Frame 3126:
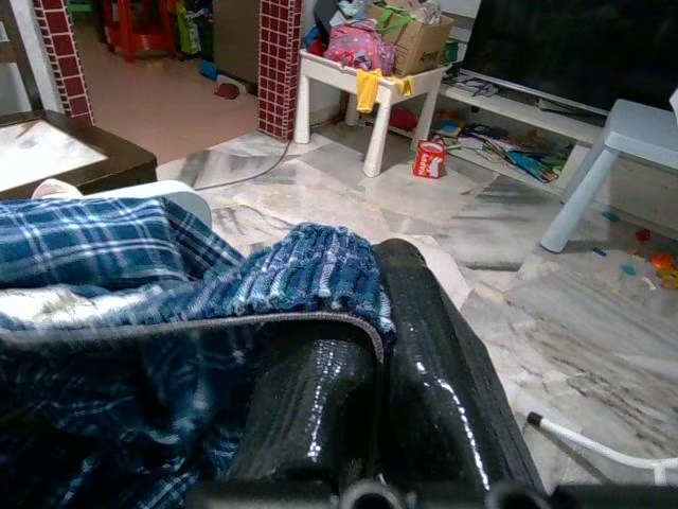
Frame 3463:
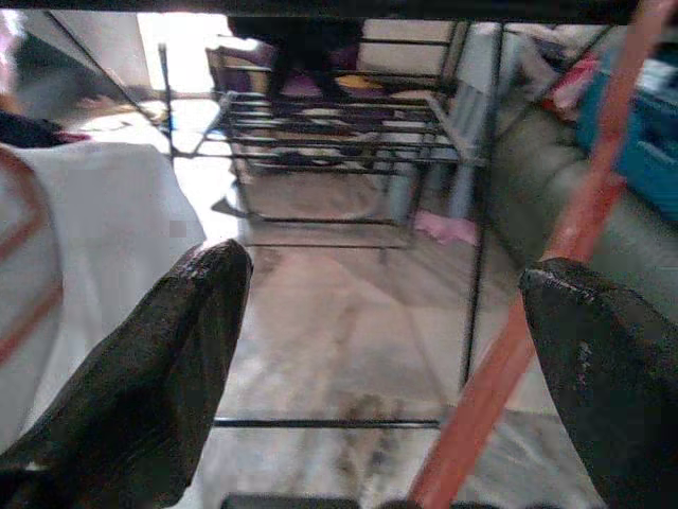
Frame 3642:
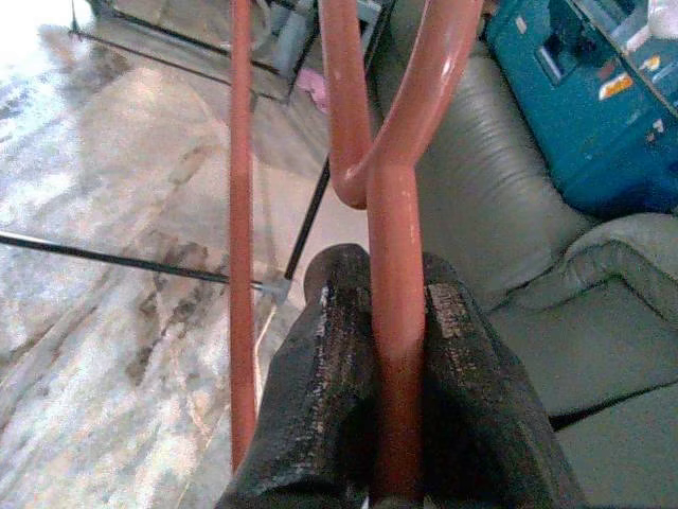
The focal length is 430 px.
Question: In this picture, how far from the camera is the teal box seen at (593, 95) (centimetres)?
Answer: 65.1 cm.

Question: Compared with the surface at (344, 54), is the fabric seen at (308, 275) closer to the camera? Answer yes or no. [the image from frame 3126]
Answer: Yes.

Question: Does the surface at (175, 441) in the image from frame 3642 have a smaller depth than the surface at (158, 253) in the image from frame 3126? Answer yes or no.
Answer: No.

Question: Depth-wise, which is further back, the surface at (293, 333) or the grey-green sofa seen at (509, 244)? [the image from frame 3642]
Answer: The grey-green sofa seen at (509, 244).

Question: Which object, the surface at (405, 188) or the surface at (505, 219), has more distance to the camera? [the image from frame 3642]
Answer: The surface at (505, 219).

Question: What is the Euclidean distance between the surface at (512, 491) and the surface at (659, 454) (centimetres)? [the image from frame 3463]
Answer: 91.7 cm.

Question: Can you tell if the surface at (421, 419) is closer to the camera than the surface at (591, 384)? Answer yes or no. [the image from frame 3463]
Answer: No.

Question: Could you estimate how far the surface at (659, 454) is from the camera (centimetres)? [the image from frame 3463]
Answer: 6.1 cm.

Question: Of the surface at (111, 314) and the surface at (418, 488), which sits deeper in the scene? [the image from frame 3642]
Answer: The surface at (111, 314).

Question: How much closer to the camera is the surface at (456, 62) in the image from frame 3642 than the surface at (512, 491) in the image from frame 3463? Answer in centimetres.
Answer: 75.4 cm.

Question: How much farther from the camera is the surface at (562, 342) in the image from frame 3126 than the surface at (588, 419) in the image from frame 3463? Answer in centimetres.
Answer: 112.2 cm.

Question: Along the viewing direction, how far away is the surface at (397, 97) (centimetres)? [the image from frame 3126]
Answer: 165.4 cm.

